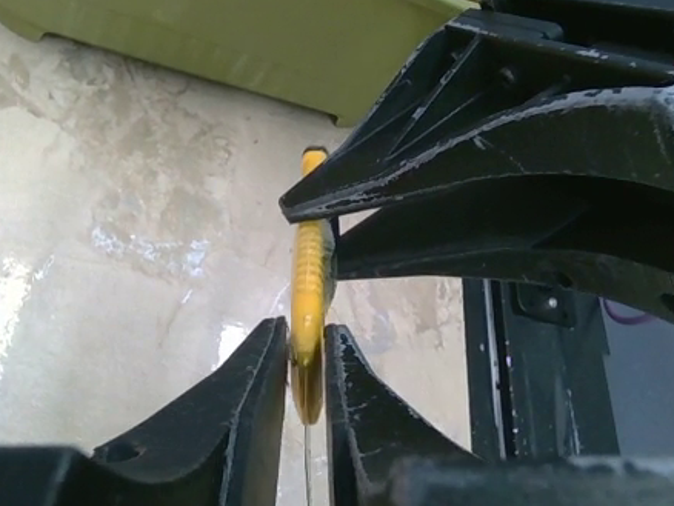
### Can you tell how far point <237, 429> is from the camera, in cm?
8.3 cm

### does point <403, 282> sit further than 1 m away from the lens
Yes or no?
no

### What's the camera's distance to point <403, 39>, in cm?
41.6 cm

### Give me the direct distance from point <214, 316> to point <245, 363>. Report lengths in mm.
287 mm

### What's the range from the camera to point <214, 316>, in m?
0.391 m

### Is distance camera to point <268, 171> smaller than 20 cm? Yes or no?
no

